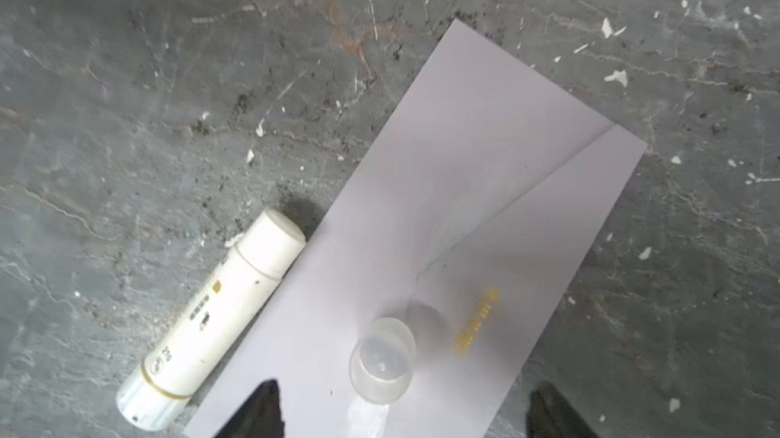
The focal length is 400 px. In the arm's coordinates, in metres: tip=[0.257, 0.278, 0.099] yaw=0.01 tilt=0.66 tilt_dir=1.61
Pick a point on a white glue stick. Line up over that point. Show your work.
White glue stick: pixel (244, 280)
Spot straight below the gripper: (407, 329)
Error right in the picture ≈ -0.066 m
Error up in the picture ≈ 0.022 m
Picture right, in the arm's axes = (cos(yaw), sin(yaw)) = (cos(0.01), sin(0.01)) = (1.000, 0.010)
Picture up, in the arm's axes = (-sin(yaw), cos(yaw)) = (-0.010, 1.000)
Move = error right · picture right + error up · picture up = -0.066 · (1.000, 0.010) + 0.022 · (-0.010, 1.000) = (-0.066, 0.021) m
Target = tip + move = (0.257, 0.278) + (-0.066, 0.021) = (0.191, 0.299) m
Length of the move = √((-0.066)² + 0.021²) = 0.069 m
Lined up already (within 0.02 m)? 0.069 ≥ 0.02, so no
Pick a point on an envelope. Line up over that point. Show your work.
Envelope: pixel (449, 243)
Spot straight below the gripper: (407, 329)
Error right in the picture ≈ 0.020 m
Error up in the picture ≈ 0.036 m
Picture right, in the arm's axes = (cos(yaw), sin(yaw)) = (cos(0.01), sin(0.01)) = (1.000, 0.010)
Picture up, in the arm's axes = (-sin(yaw), cos(yaw)) = (-0.010, 1.000)
Move = error right · picture right + error up · picture up = 0.020 · (1.000, 0.010) + 0.036 · (-0.010, 1.000) = (0.020, 0.036) m
Target = tip + move = (0.257, 0.278) + (0.020, 0.036) = (0.277, 0.314) m
Length of the move = √(0.020² + 0.036²) = 0.041 m
Lined up already (within 0.02 m)? 0.041 ≥ 0.02, so no
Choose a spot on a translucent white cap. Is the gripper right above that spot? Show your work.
Translucent white cap: pixel (382, 359)
Spot straight below the gripper: (407, 329)
Error right in the picture ≈ -0.011 m
Error up in the picture ≈ -0.012 m
Picture right, in the arm's axes = (cos(yaw), sin(yaw)) = (cos(0.01), sin(0.01)) = (1.000, 0.010)
Picture up, in the arm's axes = (-sin(yaw), cos(yaw)) = (-0.010, 1.000)
Move = error right · picture right + error up · picture up = -0.011 · (1.000, 0.010) + (-0.012) · (-0.010, 1.000) = (-0.011, -0.012) m
Target = tip + move = (0.257, 0.278) + (-0.011, -0.012) = (0.246, 0.266) m
Length of the move = √((-0.011)² + (-0.012)²) = 0.016 m
Lined up (within 0.02 m)? 0.016 < 0.02, so yes
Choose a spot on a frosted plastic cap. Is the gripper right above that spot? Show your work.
Frosted plastic cap: pixel (271, 243)
Spot straight below the gripper: (407, 329)
Error right in the picture ≈ -0.056 m
Error up in the picture ≈ 0.037 m
Picture right, in the arm's axes = (cos(yaw), sin(yaw)) = (cos(0.01), sin(0.01)) = (1.000, 0.010)
Picture up, in the arm's axes = (-sin(yaw), cos(yaw)) = (-0.010, 1.000)
Move = error right · picture right + error up · picture up = -0.056 · (1.000, 0.010) + 0.037 · (-0.010, 1.000) = (-0.056, 0.036) m
Target = tip + move = (0.257, 0.278) + (-0.056, 0.036) = (0.201, 0.314) m
Length of the move = √((-0.056)² + 0.036²) = 0.067 m
Lined up (within 0.02 m)? 0.067 ≥ 0.02, so no
